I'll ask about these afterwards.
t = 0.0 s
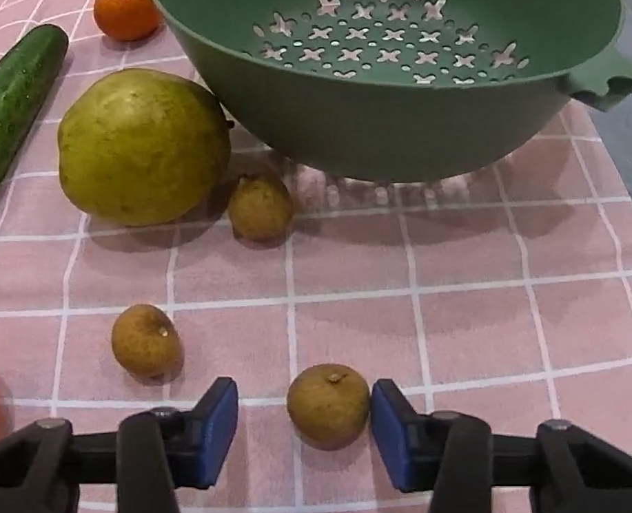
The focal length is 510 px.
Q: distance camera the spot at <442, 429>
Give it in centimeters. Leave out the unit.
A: 9.4
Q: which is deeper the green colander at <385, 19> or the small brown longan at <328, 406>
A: green colander
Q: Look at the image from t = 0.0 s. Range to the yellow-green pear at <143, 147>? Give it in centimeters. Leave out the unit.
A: 16.8
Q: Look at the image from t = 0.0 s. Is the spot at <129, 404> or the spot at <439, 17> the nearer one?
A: spot at <129, 404>
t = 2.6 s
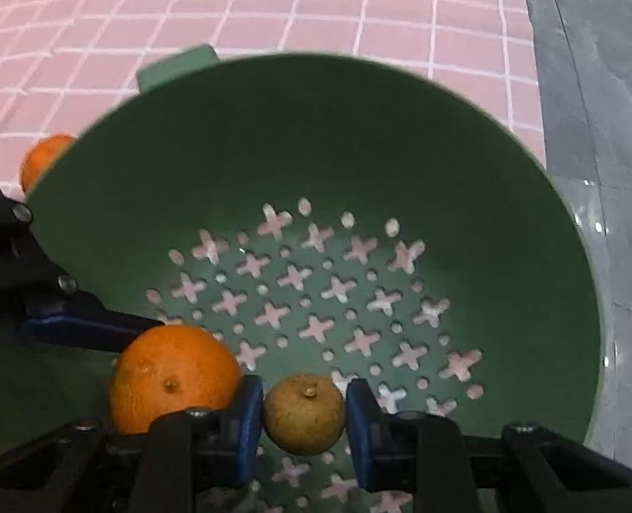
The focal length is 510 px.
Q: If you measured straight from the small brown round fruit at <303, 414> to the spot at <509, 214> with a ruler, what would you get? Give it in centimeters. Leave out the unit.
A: 10.5
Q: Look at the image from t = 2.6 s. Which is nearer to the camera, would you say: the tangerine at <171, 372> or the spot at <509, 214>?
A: tangerine at <171, 372>
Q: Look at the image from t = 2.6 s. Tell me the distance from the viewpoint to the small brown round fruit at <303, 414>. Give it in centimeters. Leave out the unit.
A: 12.1
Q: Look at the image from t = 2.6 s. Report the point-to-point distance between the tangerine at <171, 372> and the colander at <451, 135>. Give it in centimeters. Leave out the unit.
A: 12.8
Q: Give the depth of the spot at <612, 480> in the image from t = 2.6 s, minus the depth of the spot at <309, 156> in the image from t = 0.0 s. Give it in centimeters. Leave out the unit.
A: -12.1
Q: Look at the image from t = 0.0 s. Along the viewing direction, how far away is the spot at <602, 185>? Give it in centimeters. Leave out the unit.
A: 21.4
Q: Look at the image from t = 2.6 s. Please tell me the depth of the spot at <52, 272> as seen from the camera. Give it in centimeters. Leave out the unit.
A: 14.1
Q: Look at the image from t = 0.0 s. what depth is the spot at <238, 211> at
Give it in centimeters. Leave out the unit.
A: 19.3
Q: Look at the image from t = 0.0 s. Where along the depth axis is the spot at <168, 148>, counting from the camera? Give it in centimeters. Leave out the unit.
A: 17.2
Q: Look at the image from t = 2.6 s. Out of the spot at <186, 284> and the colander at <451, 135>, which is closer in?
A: colander at <451, 135>
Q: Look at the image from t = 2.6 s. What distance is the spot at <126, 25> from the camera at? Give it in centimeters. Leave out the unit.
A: 33.8
